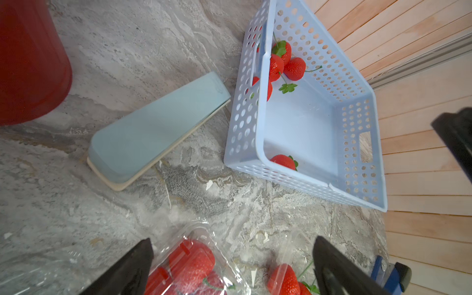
> What is the blue basket located at column 245, row 102's position relative to the fingertips, in the tool frame?
right by 1.7 centimeters / up by 4.5 centimeters / forward by 14.7 centimeters
> Euclidean distance, fingertips → the filled container located at column 199, row 230?
10.8 centimeters
